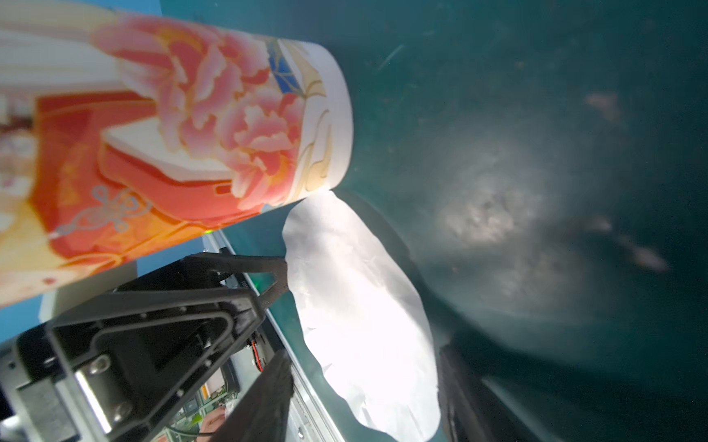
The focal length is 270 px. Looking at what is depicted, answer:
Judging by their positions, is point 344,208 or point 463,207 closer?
point 463,207

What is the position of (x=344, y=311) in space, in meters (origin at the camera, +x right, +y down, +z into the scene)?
(-0.004, 0.041, 0.133)

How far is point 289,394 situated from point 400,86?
103 mm

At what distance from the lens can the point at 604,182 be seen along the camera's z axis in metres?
0.053

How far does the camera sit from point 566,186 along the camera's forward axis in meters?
0.057

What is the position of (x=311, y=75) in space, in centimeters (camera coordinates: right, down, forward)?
(-1.4, -4.5, 9.1)

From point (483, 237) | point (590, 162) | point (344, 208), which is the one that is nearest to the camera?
point (590, 162)

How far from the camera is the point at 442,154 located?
0.259 ft

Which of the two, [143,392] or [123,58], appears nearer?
[123,58]

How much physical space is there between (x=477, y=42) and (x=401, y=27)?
1.00 inches

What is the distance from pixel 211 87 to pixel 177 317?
11.6 centimetres

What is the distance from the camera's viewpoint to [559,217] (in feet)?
0.197

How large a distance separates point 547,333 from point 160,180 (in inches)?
3.97

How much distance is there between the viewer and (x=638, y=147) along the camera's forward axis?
0.048m

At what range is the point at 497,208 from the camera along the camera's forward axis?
0.230 feet

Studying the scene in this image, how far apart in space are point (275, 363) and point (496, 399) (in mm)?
67

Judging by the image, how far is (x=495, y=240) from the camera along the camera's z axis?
0.238ft

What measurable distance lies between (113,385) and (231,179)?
11.0cm

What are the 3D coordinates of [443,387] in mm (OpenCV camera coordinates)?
(29, 50, 88)

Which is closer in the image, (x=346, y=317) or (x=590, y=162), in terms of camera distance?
(x=590, y=162)

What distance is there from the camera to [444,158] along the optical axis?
0.079 meters

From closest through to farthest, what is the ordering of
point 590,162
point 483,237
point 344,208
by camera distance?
point 590,162 → point 483,237 → point 344,208

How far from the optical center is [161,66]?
6.3 centimetres
